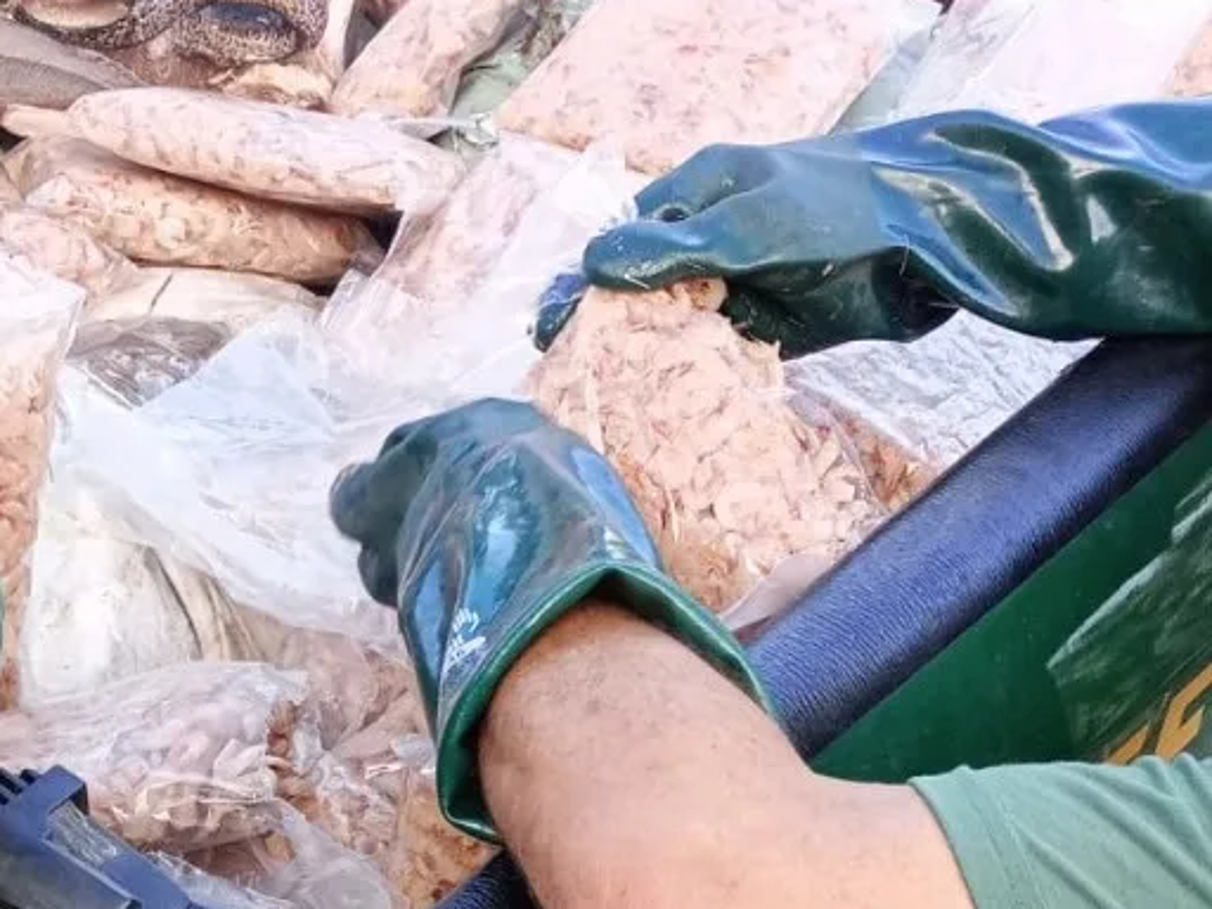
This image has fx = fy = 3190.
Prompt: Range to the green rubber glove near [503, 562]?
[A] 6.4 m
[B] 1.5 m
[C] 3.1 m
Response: [B]

